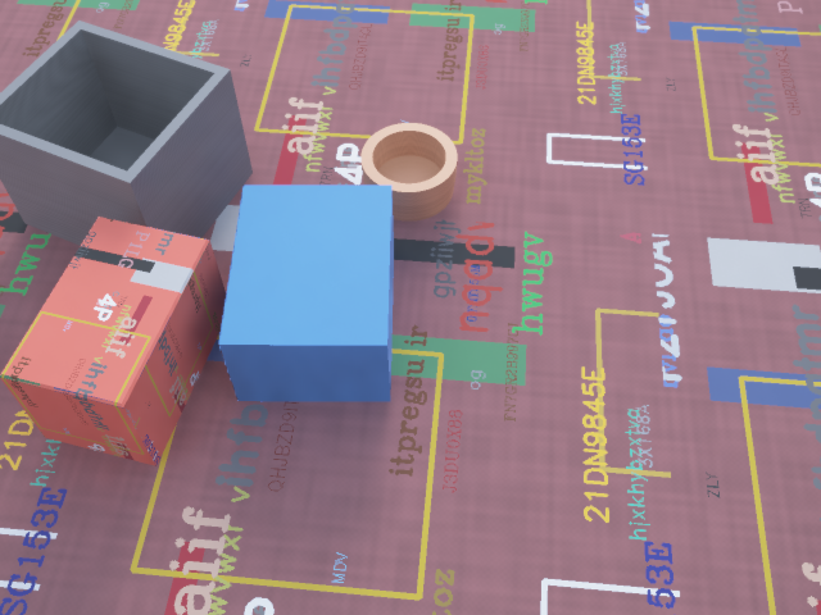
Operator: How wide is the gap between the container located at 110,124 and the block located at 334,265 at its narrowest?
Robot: about 24 millimetres
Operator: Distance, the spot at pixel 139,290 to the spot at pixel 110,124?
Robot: about 128 millimetres
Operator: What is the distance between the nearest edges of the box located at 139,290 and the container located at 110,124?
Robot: about 7 millimetres
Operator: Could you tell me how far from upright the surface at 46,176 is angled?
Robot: about 0°
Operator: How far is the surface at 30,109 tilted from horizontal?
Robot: about 90°
